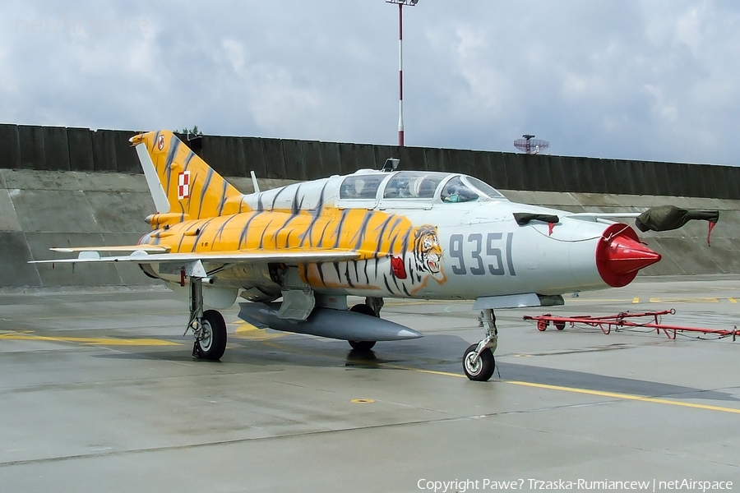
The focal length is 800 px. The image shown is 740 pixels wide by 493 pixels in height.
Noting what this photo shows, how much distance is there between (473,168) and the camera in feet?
140

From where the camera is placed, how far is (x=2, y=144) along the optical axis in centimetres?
3266

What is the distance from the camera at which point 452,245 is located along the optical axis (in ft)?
31.9

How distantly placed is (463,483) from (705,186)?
4994 centimetres

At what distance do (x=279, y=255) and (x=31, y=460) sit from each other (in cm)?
555

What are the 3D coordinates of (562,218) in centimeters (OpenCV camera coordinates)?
(217, -32, 895)

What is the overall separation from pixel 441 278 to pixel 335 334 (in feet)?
7.83

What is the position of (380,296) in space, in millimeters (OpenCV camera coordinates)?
(145, 701, 11219)

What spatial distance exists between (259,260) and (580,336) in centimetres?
696

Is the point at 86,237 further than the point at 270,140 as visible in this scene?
No

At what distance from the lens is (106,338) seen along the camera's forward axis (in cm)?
1462

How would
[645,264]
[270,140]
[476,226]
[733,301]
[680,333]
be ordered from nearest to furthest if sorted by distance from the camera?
[645,264]
[476,226]
[680,333]
[733,301]
[270,140]

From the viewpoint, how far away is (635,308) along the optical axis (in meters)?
21.3

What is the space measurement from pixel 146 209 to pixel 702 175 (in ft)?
115

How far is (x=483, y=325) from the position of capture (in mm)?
9812

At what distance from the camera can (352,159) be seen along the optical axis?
39375 mm

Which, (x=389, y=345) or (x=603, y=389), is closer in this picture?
(x=603, y=389)

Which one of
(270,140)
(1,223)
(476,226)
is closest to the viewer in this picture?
(476,226)

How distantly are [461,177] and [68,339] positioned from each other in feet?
26.5

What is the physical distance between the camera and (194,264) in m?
11.7

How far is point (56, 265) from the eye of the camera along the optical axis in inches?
1109

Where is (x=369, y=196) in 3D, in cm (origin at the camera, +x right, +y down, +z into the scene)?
(-1, -71, 1138)

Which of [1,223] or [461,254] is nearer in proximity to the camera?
[461,254]
